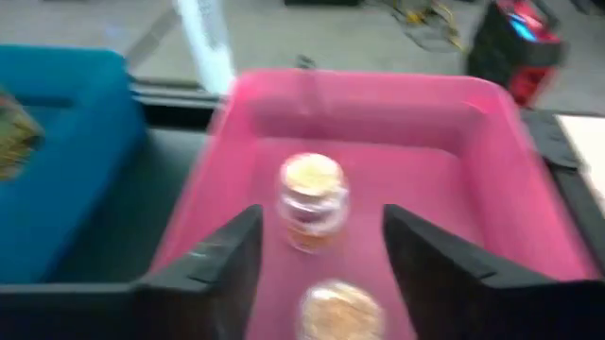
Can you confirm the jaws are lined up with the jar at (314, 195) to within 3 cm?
Yes
